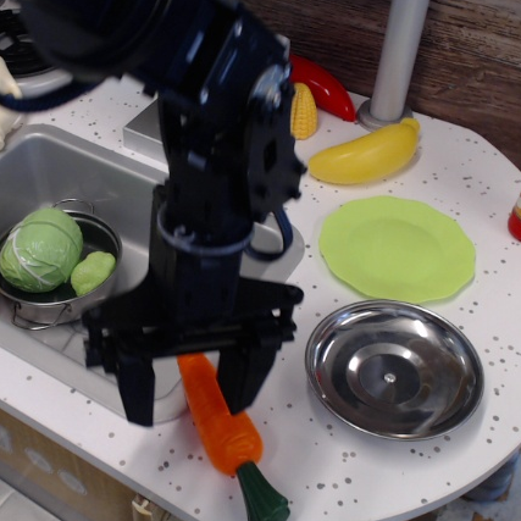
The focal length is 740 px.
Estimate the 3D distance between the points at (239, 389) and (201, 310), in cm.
6.0
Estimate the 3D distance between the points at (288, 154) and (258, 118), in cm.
3.4
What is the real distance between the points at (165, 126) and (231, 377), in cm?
14.2
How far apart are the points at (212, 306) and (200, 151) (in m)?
0.073
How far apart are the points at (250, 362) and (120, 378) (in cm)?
6.1
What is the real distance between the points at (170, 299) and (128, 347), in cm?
2.9
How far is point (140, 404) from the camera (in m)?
0.341
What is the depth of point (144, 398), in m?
0.339
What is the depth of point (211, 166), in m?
0.272
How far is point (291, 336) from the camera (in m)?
0.354
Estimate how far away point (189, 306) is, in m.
0.314
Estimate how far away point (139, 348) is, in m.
0.330
